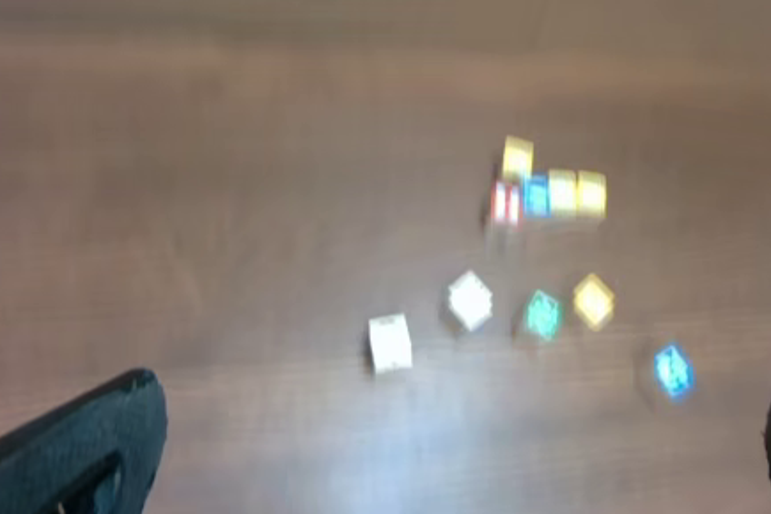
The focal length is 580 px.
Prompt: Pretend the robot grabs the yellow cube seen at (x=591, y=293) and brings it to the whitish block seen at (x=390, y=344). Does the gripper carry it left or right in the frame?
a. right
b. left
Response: b

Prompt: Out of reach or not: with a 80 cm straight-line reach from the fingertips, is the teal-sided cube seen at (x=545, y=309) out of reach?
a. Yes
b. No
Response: b

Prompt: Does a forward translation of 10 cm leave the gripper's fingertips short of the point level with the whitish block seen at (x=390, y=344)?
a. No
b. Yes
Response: b

